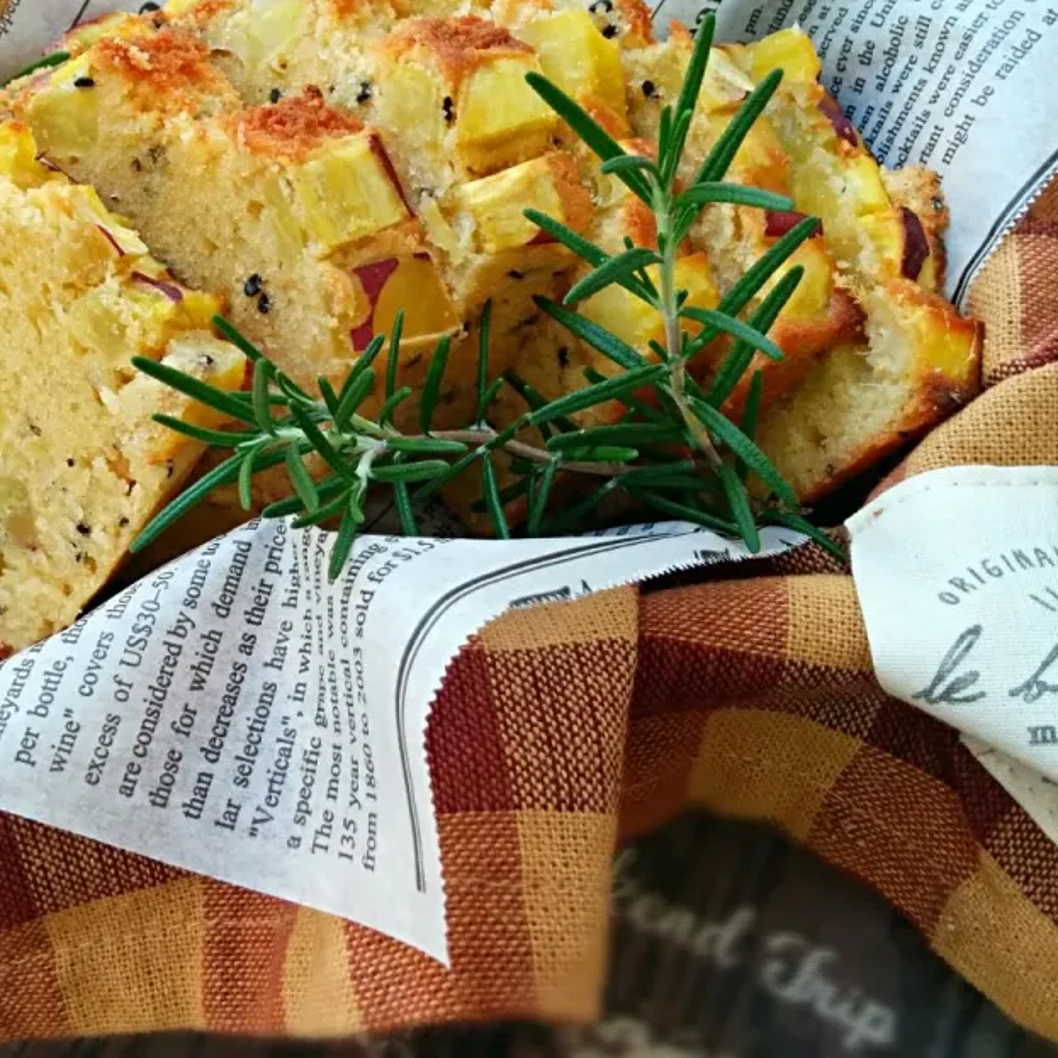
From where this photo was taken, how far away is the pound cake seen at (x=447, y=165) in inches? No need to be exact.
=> Maybe 12 in.
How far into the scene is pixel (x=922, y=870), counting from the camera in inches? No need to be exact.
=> Somewhere near 11 in.
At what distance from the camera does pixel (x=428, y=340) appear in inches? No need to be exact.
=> Looks like 12 in.
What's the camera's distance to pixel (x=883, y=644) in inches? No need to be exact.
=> Around 10 in.
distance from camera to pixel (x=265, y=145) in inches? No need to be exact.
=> It's 11 in away.
